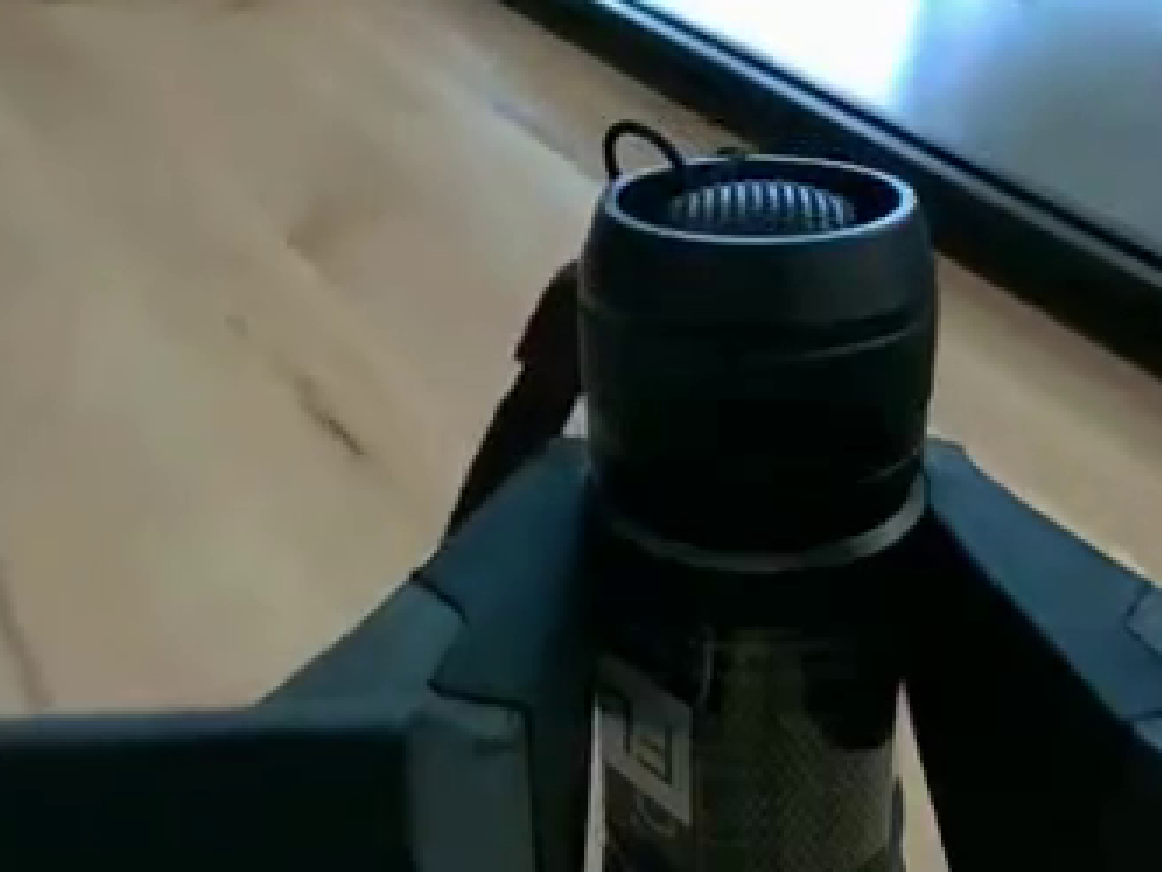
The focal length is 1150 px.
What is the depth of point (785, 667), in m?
0.086
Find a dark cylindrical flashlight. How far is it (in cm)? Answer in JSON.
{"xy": [757, 253], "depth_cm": 8.0}
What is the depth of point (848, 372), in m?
0.081
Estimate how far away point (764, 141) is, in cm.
34.7
